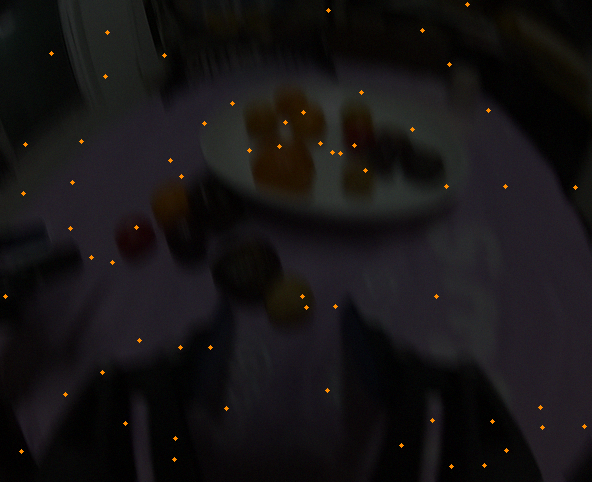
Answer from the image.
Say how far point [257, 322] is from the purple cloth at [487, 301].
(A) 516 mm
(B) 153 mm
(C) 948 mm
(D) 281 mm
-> (B) 153 mm
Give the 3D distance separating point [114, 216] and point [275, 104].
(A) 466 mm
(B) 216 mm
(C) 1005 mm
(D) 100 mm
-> (B) 216 mm
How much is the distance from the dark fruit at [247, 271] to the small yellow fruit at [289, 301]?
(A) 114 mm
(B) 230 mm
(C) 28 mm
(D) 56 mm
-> (C) 28 mm
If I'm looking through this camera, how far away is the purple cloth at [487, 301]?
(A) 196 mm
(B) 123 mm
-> (B) 123 mm
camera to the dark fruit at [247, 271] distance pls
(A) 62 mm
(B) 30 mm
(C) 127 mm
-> (C) 127 mm
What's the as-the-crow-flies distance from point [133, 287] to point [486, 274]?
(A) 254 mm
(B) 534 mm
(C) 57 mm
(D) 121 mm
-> (A) 254 mm
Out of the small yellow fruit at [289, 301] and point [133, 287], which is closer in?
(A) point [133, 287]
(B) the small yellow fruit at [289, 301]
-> (B) the small yellow fruit at [289, 301]
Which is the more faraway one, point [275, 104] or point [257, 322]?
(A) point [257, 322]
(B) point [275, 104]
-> (B) point [275, 104]
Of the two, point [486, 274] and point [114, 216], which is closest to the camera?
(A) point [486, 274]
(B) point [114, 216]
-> (A) point [486, 274]
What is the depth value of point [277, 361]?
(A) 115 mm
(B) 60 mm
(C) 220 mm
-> (A) 115 mm
